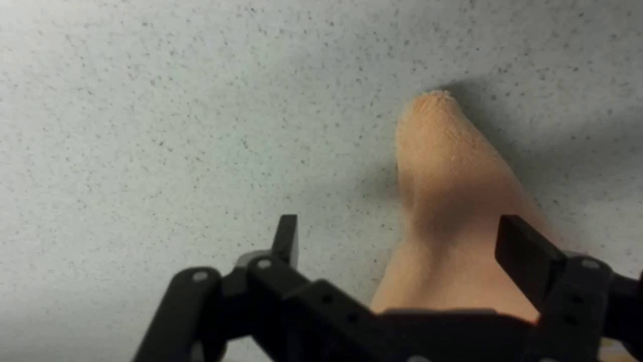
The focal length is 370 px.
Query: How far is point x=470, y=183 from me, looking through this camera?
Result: 0.177 m
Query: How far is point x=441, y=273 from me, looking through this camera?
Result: 0.189 m
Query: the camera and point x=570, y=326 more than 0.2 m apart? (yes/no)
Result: no
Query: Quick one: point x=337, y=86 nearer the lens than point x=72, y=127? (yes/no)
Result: yes
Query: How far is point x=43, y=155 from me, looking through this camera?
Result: 0.226 m
